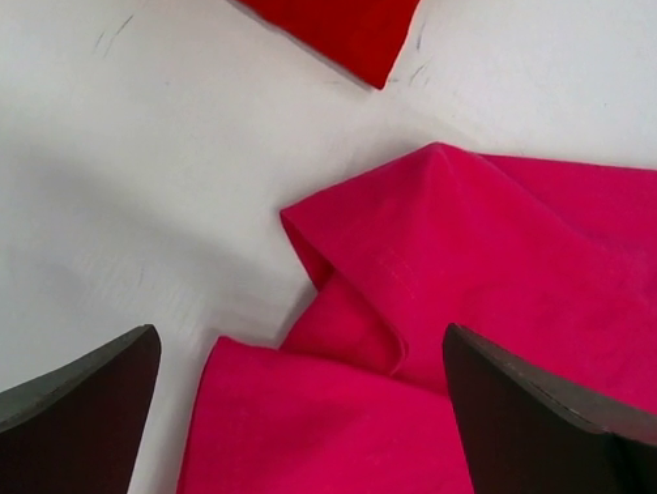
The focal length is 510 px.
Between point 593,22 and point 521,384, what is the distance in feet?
1.044

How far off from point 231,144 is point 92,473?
0.167 metres

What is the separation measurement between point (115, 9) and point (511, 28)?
0.218 metres

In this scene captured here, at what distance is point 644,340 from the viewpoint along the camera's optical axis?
1.023 feet

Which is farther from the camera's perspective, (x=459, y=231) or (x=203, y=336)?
(x=459, y=231)

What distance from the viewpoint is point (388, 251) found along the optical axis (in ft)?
0.717

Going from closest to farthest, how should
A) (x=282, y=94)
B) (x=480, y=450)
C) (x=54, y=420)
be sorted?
(x=54, y=420) → (x=480, y=450) → (x=282, y=94)

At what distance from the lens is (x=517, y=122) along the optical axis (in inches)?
11.96

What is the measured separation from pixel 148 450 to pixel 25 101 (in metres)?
0.153

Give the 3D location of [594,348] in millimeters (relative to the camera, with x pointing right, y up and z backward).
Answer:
(152, -58, -295)

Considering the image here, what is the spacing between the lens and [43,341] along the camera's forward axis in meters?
0.197

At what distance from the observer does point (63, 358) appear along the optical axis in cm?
19.9

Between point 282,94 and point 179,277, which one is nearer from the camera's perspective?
point 179,277

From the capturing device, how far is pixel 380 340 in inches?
9.09

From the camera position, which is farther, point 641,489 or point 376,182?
point 376,182

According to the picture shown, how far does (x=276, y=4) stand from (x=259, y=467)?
0.200 m

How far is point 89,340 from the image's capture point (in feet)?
0.668

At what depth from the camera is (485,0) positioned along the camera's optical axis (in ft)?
1.000

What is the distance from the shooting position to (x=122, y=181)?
21.7 cm

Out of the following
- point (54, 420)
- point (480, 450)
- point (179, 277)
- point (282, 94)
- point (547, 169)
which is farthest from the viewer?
point (547, 169)

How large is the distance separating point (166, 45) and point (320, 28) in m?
0.070

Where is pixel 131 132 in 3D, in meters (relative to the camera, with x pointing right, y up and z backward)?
(-0.086, 0.049, -0.221)

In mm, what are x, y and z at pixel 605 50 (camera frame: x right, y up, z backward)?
(175, 124, -337)
